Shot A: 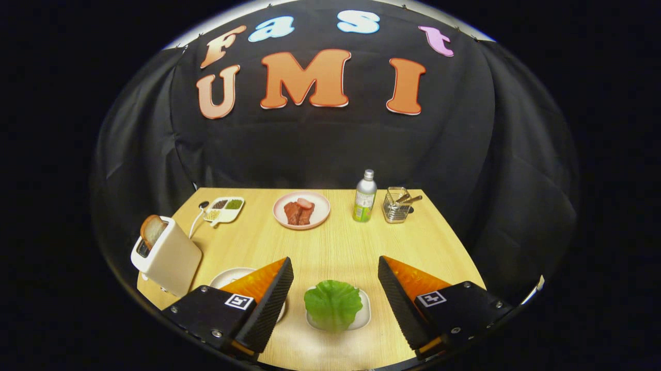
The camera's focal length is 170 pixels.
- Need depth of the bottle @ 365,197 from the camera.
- 20.4 inches
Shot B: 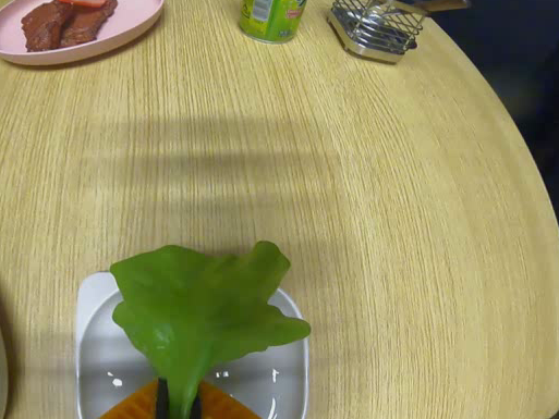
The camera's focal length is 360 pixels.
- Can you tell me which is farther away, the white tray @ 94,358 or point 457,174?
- point 457,174
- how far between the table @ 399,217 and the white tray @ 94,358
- 10.2 inches
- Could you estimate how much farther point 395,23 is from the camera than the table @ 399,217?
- 2.8 inches
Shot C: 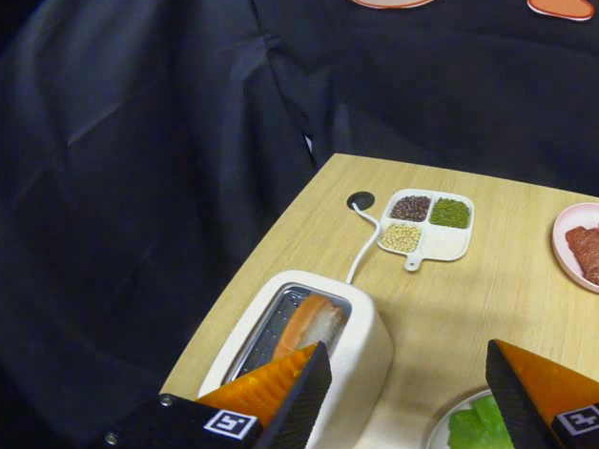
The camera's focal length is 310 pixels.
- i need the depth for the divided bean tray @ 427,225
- 20.4 inches
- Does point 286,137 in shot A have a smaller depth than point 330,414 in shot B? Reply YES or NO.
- NO
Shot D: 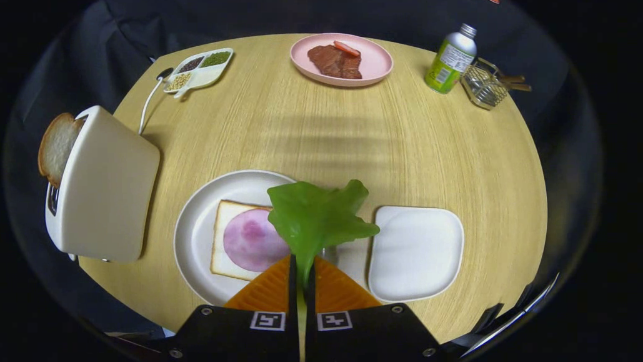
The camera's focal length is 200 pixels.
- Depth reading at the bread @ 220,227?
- 8.9 inches
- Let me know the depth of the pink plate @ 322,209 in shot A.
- 25.1 inches
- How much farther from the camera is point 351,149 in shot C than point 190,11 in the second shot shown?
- 24.5 inches
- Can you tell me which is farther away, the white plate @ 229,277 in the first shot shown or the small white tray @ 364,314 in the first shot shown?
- the white plate
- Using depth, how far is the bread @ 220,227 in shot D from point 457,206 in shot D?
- 13.3 inches
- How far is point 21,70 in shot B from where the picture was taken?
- 10.8 inches
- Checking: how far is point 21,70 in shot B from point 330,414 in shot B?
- 17.9 inches
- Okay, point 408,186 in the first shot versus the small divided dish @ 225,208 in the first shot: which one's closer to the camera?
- the small divided dish @ 225,208 in the first shot
